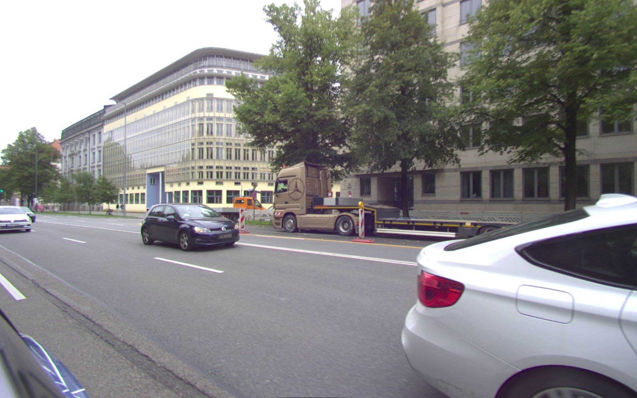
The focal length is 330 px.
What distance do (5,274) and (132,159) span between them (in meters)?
61.4

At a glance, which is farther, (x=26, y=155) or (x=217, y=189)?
(x=26, y=155)

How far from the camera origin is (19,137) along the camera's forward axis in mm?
77368

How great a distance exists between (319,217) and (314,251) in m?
8.11

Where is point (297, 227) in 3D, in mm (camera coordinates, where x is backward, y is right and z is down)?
(-17719, -877, 1549)

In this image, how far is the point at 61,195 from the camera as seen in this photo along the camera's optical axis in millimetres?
62433

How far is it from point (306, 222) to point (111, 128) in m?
69.0

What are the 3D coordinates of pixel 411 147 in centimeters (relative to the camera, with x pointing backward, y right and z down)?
(-1640, 487, -241)

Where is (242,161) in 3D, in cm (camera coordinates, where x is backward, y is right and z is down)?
(-4889, -1048, -527)

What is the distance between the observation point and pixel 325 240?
1482cm

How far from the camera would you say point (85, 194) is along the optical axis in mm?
51687

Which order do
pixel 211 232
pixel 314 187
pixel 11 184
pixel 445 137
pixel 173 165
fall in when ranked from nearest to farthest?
pixel 211 232, pixel 445 137, pixel 314 187, pixel 173 165, pixel 11 184

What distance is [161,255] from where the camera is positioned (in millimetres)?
9849

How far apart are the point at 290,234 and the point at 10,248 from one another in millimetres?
11570

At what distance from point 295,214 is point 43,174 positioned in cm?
8701

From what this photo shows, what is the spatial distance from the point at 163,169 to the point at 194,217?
46.8 meters

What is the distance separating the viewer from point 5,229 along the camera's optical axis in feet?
59.3

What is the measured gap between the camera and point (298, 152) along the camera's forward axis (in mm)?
24275

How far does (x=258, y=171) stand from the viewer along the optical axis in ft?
163

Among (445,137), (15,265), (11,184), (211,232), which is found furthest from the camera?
(11,184)

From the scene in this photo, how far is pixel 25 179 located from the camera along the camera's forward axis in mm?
75773

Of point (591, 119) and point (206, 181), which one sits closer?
point (591, 119)

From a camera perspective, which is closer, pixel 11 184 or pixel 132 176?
pixel 132 176
